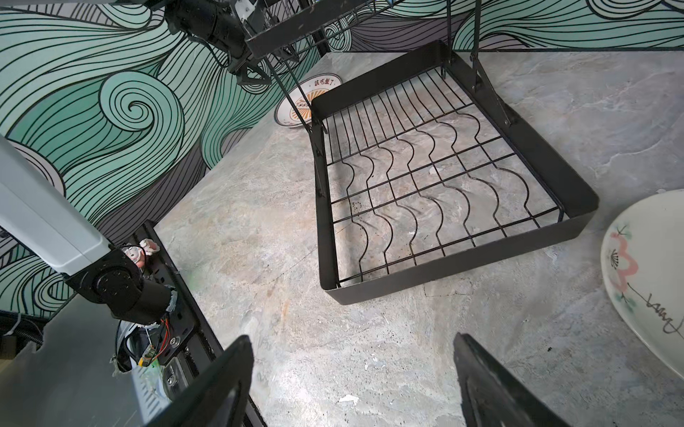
[request] The dish rack at pixel (x=447, y=190) never gets reached by a sideways scan starting at the image centre if the scan goes which way, left or right? Answer in JSON.
[reply] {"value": "left"}
[request] The dish rack at pixel (x=447, y=190) should sit in the middle of the final image. Adding canvas is not allowed, only trimming: which side, right or left? Answer in JSON.
[reply] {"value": "left"}
